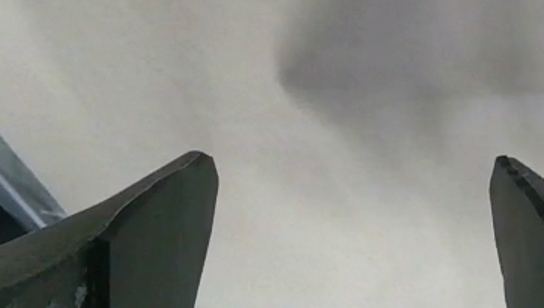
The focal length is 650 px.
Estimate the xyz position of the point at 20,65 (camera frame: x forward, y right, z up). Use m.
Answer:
(0.204, -0.073, 0.027)

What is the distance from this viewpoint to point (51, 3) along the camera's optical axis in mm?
183

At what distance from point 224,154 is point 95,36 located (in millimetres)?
51

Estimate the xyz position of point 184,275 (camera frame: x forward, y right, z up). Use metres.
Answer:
(0.134, -0.016, -0.023)

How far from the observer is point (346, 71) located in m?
0.169

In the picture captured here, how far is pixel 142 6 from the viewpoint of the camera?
0.174 meters

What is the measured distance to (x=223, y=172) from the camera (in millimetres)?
212

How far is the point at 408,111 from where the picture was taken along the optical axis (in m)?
0.173

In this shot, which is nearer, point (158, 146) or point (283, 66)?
point (283, 66)

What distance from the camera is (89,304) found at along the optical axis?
92 mm

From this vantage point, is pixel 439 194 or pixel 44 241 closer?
pixel 44 241

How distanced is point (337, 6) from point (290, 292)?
12.9 centimetres

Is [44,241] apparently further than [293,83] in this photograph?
No

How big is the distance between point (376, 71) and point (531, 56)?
4.0cm

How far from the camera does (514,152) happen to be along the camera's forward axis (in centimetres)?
17.2

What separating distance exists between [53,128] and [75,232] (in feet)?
0.418

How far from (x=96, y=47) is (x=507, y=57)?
113mm

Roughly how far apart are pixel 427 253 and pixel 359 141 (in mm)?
52

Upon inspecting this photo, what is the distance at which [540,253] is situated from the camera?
10.0 centimetres

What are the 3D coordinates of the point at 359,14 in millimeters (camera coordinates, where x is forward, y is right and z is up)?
(156, 22, 34)

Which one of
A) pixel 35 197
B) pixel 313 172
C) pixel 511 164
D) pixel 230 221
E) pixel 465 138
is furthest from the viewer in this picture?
pixel 35 197

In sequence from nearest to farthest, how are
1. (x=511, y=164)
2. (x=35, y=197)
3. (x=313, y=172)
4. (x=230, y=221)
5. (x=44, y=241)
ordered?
(x=44, y=241), (x=511, y=164), (x=313, y=172), (x=230, y=221), (x=35, y=197)

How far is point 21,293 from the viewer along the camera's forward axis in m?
0.077
